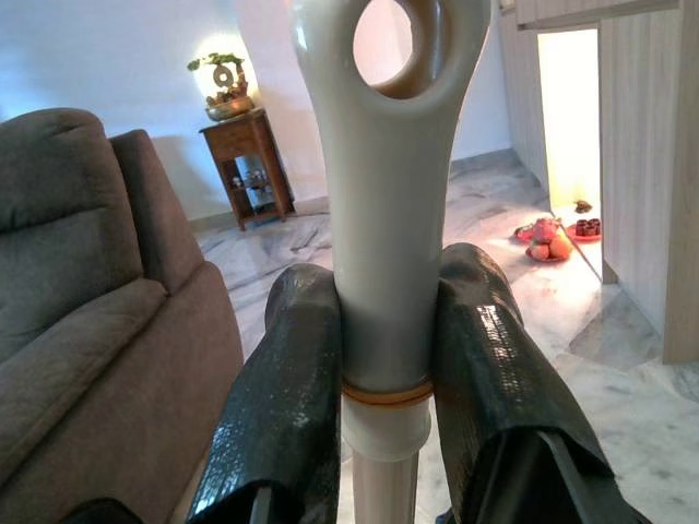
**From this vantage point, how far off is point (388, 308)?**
0.081 meters

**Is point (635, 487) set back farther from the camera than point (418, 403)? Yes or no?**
Yes

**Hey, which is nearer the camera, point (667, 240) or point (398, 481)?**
Point (398, 481)

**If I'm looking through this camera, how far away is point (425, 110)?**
0.064 meters

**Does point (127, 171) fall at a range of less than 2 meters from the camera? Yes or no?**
Yes

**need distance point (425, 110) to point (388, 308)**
0.035 meters

